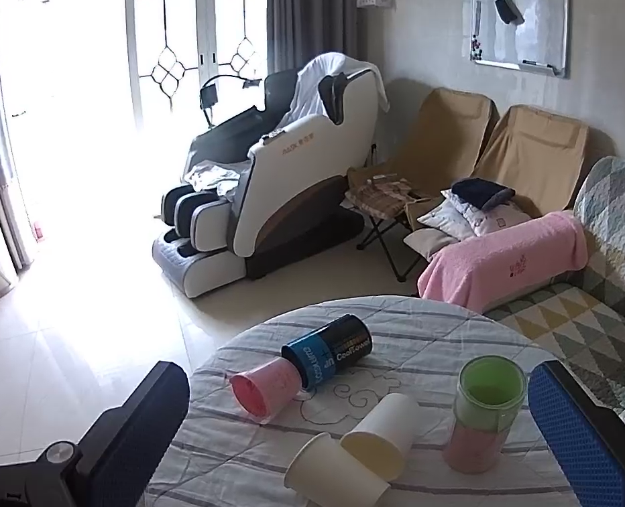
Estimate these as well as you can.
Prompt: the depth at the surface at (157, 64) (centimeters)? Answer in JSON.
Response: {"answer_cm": 246.9}

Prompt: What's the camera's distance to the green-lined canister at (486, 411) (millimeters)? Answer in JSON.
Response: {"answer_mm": 324}

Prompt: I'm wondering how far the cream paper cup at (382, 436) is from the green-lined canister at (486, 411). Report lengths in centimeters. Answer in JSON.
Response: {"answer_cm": 10.5}

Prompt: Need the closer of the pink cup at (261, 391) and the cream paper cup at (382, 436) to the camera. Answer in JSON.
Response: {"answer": "cream paper cup"}

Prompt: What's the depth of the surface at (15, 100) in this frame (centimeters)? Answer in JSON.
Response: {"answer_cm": 221.1}

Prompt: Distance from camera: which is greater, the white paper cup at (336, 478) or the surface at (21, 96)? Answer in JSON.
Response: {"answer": "surface at (21, 96)"}

